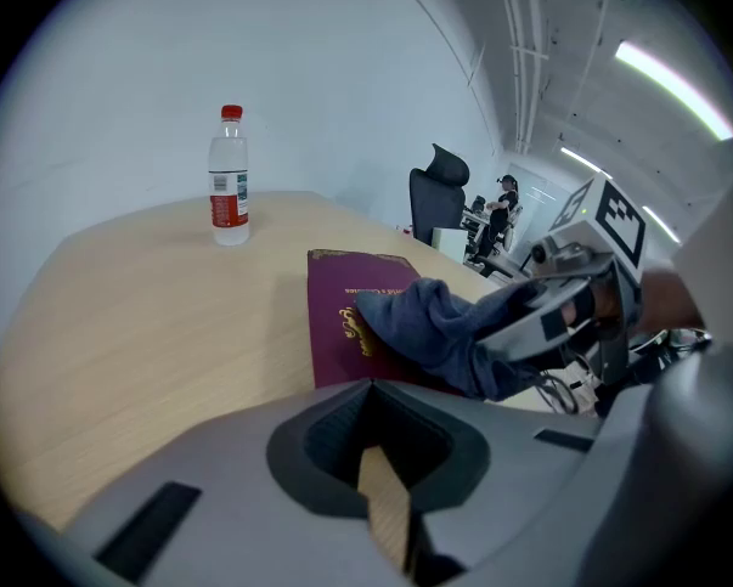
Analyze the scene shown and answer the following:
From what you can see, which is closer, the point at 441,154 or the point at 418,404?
the point at 418,404

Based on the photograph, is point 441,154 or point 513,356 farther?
point 441,154

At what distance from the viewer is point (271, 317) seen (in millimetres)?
191

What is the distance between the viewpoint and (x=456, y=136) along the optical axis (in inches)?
57.61

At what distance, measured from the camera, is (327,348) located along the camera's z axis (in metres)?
0.128

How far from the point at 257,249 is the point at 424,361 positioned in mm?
312

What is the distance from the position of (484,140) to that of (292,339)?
11.543ft

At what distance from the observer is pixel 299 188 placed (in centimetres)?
77.1

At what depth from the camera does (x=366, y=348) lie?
0.450 ft

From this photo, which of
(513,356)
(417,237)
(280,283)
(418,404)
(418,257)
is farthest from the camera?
(417,237)

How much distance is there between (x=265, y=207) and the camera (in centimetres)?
47.8

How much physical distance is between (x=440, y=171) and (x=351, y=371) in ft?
3.405

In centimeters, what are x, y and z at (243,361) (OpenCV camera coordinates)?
(-11.1, 6.2, 14.3)

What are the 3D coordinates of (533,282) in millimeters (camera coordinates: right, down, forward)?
(101, -6, 88)

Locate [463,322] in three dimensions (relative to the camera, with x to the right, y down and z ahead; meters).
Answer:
(0.062, 0.019, 0.109)

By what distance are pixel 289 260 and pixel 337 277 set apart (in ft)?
0.445

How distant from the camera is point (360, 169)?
37.81 inches

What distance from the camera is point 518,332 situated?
100 millimetres

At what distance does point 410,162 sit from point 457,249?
827 millimetres

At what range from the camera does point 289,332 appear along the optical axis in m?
0.183

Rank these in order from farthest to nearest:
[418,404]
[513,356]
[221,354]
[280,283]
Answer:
[280,283] → [221,354] → [513,356] → [418,404]

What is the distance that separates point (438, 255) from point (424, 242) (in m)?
0.461

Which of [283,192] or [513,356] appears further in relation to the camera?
[283,192]
